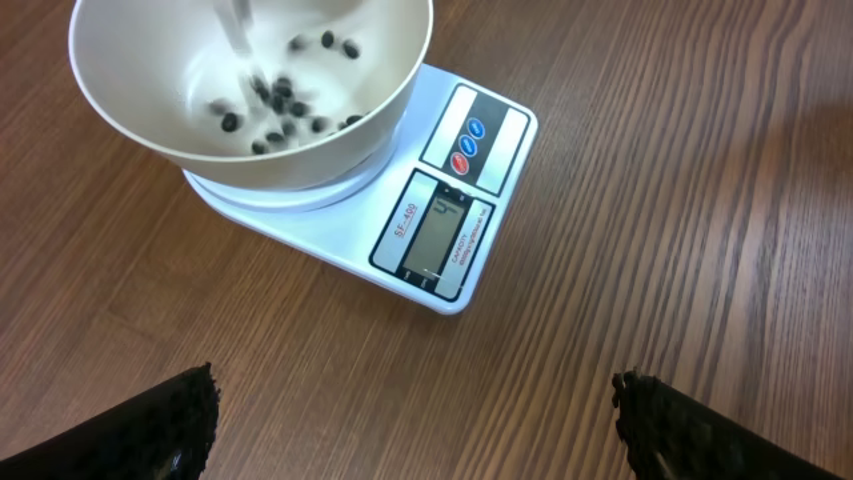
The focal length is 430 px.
Q: Compared to 0.04 m, is the display seen at <424, 259> wider?
A: no
Q: wondering how long the display seen at <424, 259> is
Report lengths in m.
A: roughly 0.049 m
